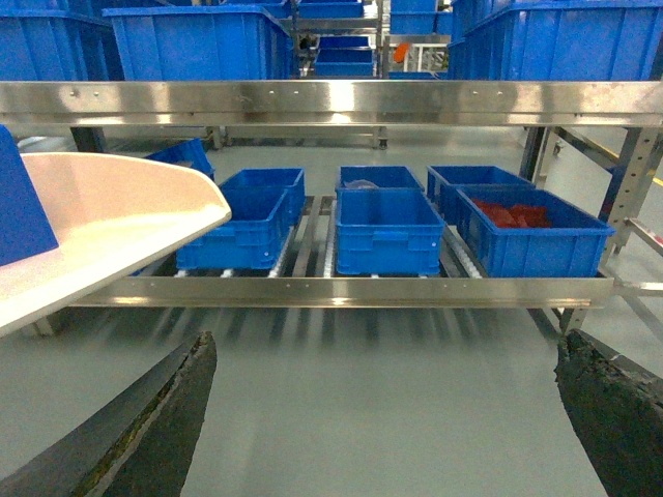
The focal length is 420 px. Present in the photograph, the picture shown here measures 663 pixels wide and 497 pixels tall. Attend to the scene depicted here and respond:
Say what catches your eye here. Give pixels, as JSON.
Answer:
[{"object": "crates", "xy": [388, 233]}, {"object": "floor", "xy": [383, 393]}]

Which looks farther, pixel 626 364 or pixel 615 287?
pixel 615 287

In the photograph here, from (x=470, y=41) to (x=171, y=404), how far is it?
1426mm

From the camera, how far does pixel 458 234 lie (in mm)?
1670

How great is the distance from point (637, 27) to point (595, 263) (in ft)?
2.046

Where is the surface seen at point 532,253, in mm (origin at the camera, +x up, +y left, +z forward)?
(8, -573, 1220)

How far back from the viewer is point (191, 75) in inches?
37.92

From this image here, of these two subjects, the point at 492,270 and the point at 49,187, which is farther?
the point at 492,270

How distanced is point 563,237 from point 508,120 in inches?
16.40

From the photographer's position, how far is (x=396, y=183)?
197.6 centimetres

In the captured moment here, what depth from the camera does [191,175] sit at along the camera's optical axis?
290 mm

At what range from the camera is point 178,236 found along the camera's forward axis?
25.3 cm

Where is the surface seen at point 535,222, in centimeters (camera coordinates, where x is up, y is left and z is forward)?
(12.3, -71.2, 150.0)

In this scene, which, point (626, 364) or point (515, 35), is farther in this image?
point (515, 35)

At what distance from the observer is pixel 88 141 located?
66.97 inches

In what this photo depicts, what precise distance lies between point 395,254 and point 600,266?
0.660 metres

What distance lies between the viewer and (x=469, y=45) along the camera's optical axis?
1269 millimetres

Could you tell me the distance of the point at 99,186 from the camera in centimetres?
30.0
